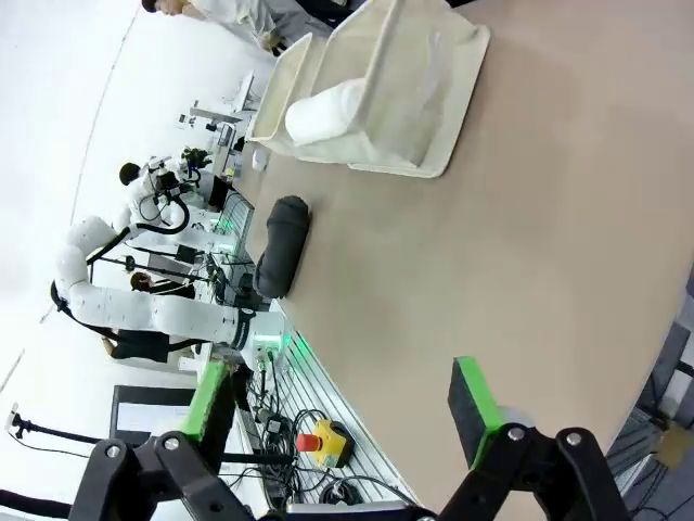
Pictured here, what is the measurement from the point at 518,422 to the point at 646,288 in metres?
0.211

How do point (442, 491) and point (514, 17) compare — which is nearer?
point (442, 491)

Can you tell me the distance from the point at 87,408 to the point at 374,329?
3.195m

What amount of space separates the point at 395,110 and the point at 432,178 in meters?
0.106

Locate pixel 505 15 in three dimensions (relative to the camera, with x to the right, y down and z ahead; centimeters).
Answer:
(19.7, -31.3, 39.5)

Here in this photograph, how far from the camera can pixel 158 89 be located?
425.9cm

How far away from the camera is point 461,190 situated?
1.387ft

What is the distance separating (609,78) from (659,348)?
9.14 inches

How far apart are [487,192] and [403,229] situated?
0.142m

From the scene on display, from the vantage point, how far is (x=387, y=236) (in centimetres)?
53.7

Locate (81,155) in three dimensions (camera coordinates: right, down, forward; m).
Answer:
(-3.329, -1.392, 4.006)

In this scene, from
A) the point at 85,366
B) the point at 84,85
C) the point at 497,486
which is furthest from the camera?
the point at 84,85

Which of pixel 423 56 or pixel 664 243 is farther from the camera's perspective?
pixel 423 56

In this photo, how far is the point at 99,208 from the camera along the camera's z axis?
4273 mm

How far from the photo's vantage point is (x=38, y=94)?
11.430ft

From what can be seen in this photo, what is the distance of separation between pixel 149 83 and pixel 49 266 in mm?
2688

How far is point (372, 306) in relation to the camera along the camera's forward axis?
53.1 cm

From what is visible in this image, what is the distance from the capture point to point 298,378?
1026mm

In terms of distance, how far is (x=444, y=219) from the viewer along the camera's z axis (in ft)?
1.444

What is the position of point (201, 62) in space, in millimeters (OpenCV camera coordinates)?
(-1904, -2647, 4389)

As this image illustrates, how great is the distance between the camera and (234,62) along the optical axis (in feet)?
14.995

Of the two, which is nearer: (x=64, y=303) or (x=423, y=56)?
(x=423, y=56)

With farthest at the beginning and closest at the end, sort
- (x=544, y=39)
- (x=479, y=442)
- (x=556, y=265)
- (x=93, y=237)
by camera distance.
1. (x=93, y=237)
2. (x=544, y=39)
3. (x=556, y=265)
4. (x=479, y=442)
